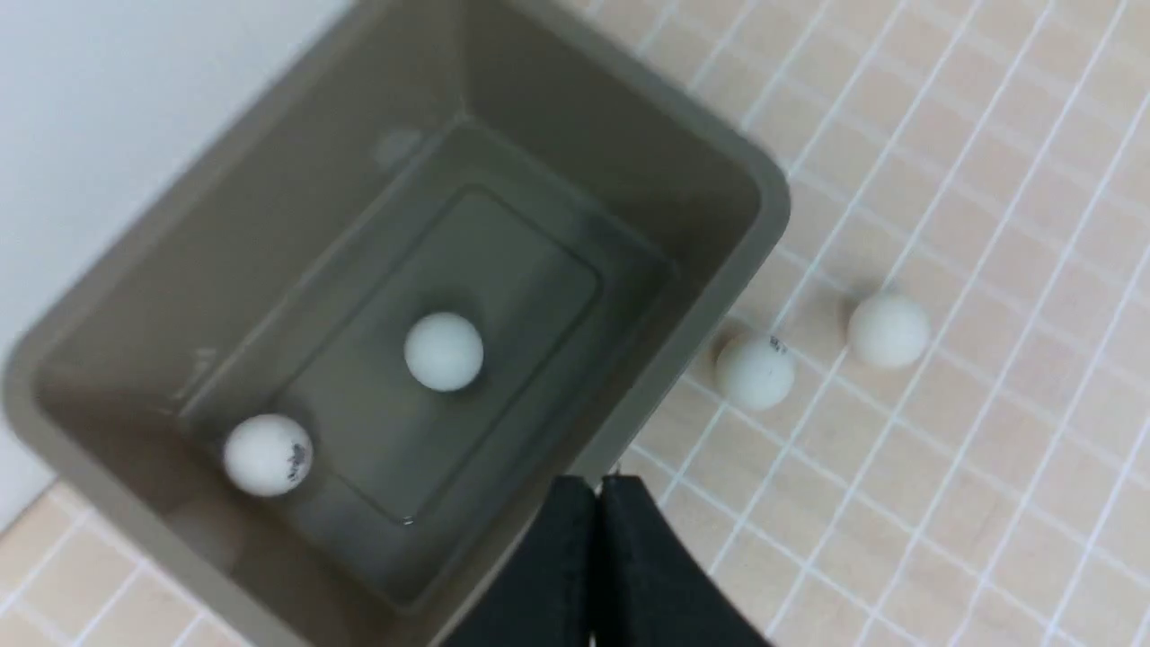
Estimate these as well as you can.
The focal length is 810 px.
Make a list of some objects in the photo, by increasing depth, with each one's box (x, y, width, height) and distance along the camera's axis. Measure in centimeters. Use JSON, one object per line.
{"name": "white ball", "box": [223, 414, 91, 83], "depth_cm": 37.7}
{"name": "white ball", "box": [404, 312, 79, 80], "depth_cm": 39.7}
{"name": "white ball", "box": [715, 336, 81, 75], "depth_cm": 41.6}
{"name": "white ball", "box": [848, 292, 82, 76], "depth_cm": 44.2}
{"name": "gray plastic bin", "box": [5, 0, 784, 647], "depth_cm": 45.6}

